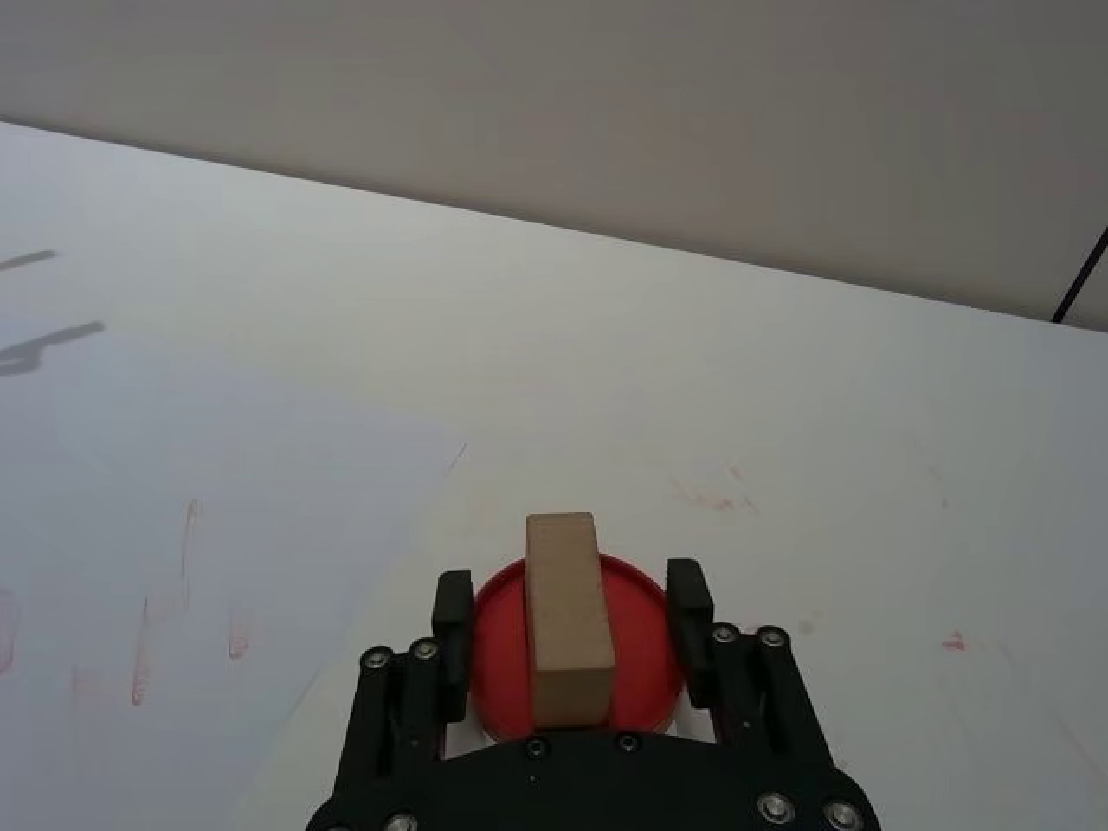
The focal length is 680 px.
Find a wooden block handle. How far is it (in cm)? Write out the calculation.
Pixel: (568, 608)
Endpoints: (529, 622), (608, 618)
Size in the image = √((608 - 529)² + (622 - 618)²) = 79 px
Real size ≈ 1.7 cm
Depth = focal length · real size / size in the image = 680 · 1.7 / 79 = 14.6 cm
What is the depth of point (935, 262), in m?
0.37
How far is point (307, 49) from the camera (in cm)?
40.5
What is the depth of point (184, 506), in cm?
24.6
